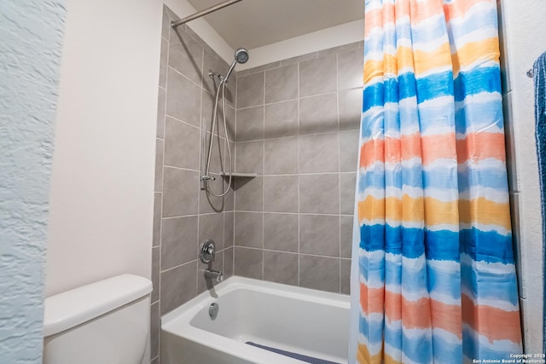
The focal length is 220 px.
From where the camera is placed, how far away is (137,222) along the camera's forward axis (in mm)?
1047

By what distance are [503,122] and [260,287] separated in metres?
1.60

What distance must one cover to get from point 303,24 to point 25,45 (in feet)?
5.58

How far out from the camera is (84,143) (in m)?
0.85

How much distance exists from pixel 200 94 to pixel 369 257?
138cm

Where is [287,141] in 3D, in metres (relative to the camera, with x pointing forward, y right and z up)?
(1.66, 0.11, 0.31)

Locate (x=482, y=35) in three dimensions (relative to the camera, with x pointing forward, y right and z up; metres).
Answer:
(0.64, 0.62, 0.43)

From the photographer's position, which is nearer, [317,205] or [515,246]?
[515,246]

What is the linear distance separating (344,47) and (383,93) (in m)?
1.02

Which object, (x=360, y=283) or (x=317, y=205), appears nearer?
(x=360, y=283)

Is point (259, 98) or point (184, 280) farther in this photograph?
point (259, 98)

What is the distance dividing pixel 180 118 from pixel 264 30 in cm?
95

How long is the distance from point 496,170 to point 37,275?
98 cm

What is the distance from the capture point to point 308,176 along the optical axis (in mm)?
1587

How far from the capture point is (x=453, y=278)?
63cm

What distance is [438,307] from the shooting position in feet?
2.09

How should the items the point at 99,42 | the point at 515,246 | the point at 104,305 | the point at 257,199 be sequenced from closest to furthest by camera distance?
the point at 515,246, the point at 104,305, the point at 99,42, the point at 257,199

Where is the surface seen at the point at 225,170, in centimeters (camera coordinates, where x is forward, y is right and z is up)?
(172, -38, 9)

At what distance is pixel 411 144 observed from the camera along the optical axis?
2.27 feet

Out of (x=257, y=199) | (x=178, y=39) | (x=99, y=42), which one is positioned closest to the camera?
(x=99, y=42)

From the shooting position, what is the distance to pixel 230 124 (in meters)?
1.80

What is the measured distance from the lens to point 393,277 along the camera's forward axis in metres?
0.68

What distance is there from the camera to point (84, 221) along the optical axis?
2.76ft
